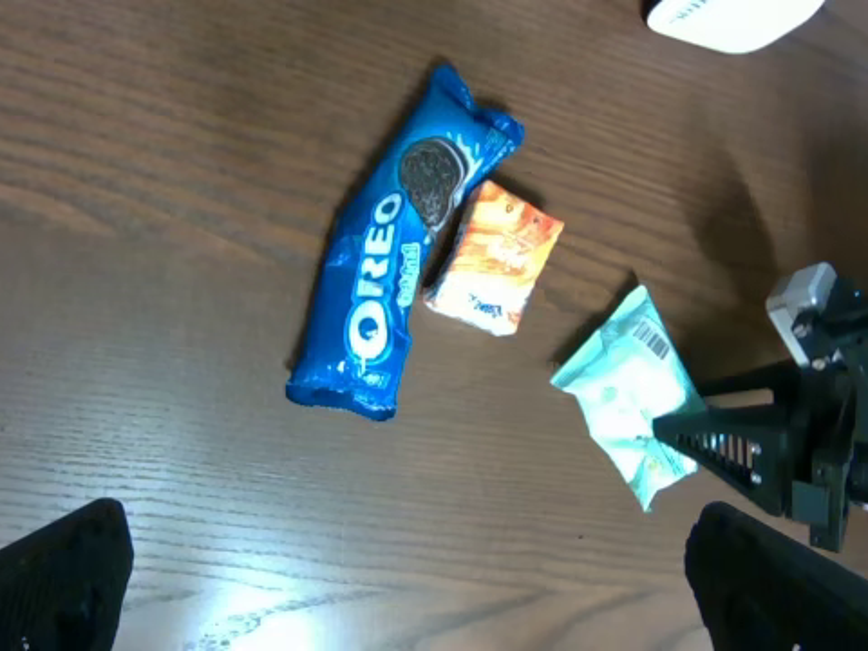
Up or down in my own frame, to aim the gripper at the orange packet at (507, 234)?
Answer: Down
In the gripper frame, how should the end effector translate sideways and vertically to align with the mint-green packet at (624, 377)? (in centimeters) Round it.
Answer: Right by 13cm, then down by 11cm
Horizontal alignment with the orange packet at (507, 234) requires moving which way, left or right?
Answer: Right
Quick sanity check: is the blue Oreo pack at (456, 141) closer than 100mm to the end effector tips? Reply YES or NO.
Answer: NO
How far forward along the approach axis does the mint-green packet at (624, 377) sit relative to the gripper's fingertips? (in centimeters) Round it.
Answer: 24cm
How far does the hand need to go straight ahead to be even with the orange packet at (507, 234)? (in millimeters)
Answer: 235mm
